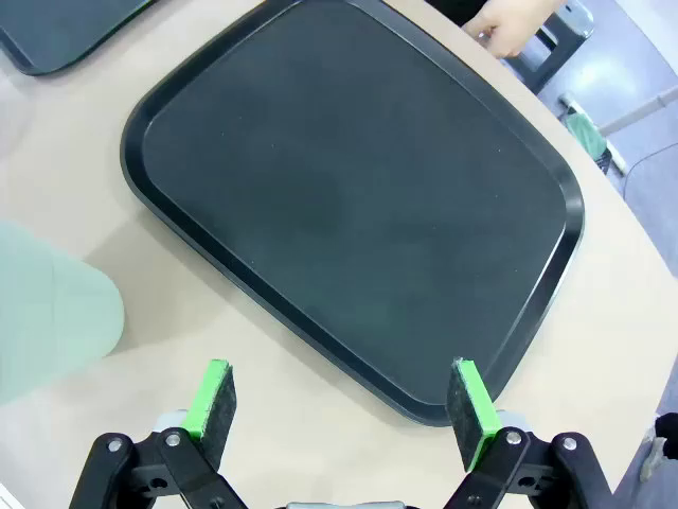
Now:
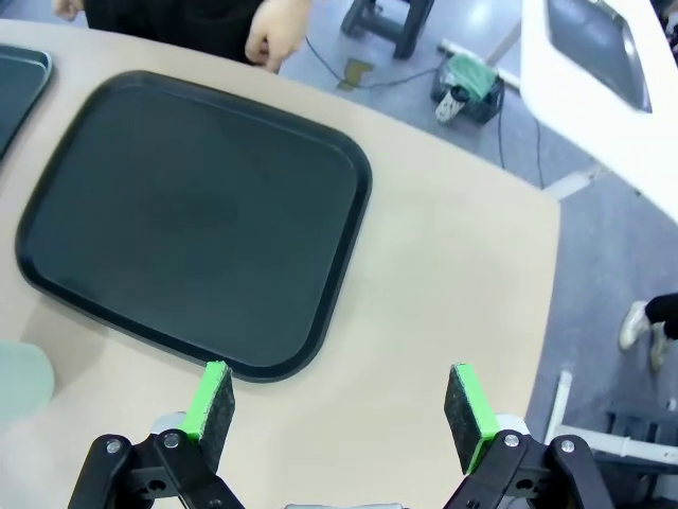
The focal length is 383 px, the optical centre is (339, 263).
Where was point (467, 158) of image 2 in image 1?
[642, 236]
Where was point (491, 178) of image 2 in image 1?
[653, 264]
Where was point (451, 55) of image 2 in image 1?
[572, 112]
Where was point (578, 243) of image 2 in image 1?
hidden
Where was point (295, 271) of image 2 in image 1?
[487, 298]
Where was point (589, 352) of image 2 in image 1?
hidden
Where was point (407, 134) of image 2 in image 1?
[605, 189]
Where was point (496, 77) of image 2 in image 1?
[605, 150]
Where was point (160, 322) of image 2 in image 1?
[311, 306]
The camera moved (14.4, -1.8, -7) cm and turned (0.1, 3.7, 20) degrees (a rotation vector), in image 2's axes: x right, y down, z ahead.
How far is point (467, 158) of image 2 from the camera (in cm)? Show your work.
Same point in image 1: (642, 236)
Lens distortion: too large to triangulate
Depth by eye ≈ 44.0 cm
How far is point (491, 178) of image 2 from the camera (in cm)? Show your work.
Same point in image 1: (653, 264)
Lens distortion: too large to triangulate
Depth by eye ≈ 44.1 cm
